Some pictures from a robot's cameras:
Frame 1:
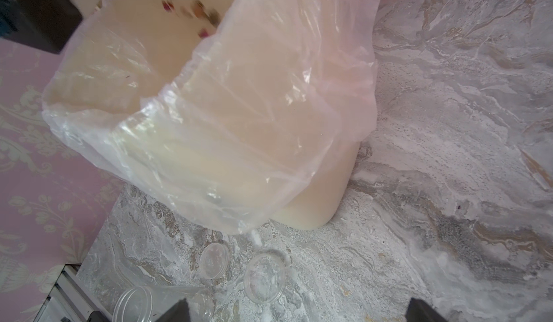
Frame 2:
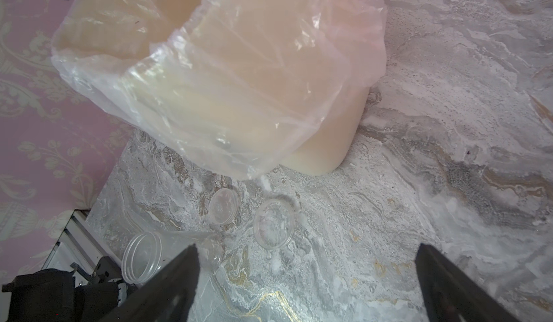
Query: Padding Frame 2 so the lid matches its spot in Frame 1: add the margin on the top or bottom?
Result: top
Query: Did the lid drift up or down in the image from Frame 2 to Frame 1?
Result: down
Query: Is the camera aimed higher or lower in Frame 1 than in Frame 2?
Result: higher
